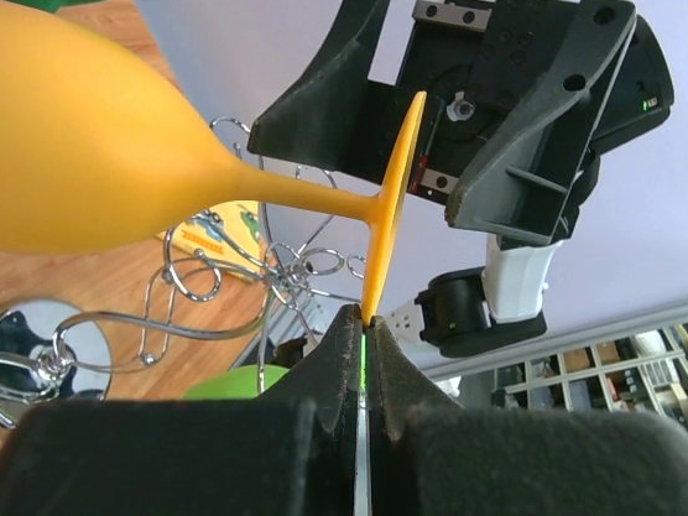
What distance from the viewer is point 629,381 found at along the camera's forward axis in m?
4.689

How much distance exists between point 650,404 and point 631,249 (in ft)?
14.621

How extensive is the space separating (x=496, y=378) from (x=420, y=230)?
5.202 m

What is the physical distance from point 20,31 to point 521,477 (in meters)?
0.160

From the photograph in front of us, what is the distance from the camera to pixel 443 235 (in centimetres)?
91.5

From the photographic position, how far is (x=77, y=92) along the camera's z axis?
0.430ft

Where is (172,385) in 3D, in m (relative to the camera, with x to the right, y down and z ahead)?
(-0.229, 0.171, 0.657)

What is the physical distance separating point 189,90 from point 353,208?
2.934 ft

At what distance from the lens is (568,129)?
0.194 meters

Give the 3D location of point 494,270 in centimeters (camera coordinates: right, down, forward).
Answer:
(14.7, 1.2, 46.5)

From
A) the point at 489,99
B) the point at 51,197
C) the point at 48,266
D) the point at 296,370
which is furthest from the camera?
the point at 48,266

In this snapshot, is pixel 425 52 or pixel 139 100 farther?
pixel 425 52

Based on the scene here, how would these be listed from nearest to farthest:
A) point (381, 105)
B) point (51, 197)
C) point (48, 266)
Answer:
1. point (51, 197)
2. point (381, 105)
3. point (48, 266)

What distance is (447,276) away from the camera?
1.943ft

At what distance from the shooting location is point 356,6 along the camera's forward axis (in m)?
0.229

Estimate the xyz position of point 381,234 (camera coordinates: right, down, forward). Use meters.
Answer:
(0.011, -0.007, 0.134)

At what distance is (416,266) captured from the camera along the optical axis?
959mm

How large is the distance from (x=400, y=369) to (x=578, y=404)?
216.60 inches

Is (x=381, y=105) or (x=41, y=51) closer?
(x=41, y=51)

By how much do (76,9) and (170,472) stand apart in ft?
2.855

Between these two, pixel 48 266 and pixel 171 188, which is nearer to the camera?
pixel 171 188

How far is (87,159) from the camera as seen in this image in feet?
0.429

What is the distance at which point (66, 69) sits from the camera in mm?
132
